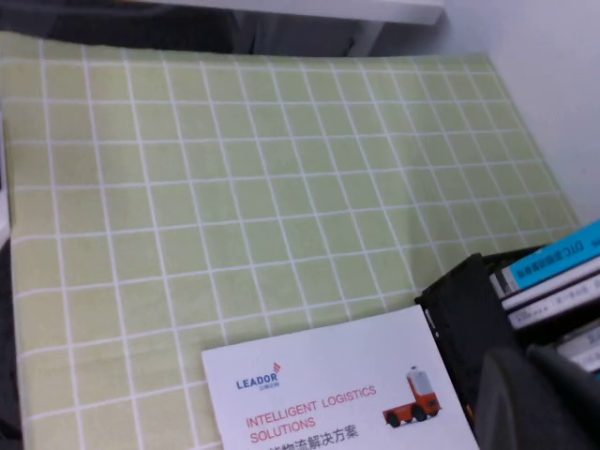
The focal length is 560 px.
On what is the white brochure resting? On the checked tablecloth
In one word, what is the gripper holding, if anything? Nothing
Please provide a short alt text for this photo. A Leador brochure lies on a green and white checked surface beside a black container of books.
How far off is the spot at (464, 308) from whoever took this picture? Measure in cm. 48.2 cm
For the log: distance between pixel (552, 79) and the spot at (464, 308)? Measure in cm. 36.1 cm
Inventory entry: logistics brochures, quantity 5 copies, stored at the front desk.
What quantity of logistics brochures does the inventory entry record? 5 copies
